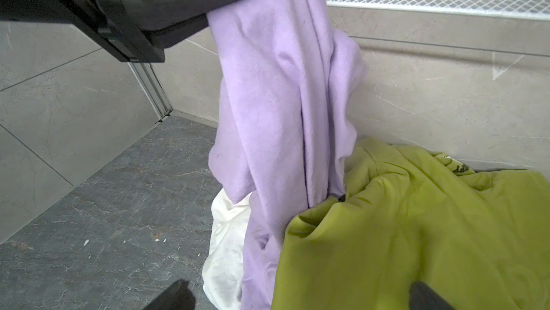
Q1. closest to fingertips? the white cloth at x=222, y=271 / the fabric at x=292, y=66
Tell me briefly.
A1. Should be the fabric.

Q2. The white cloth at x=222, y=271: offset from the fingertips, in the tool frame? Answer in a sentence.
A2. It's 0.102 m to the left, 0.171 m down and 0.147 m forward in the gripper's frame.

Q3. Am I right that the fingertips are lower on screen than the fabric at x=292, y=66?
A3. Yes.

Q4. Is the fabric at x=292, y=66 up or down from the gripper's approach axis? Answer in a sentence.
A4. In the end effector's frame, pointing straight at the fabric at x=292, y=66 requires the gripper to move up.

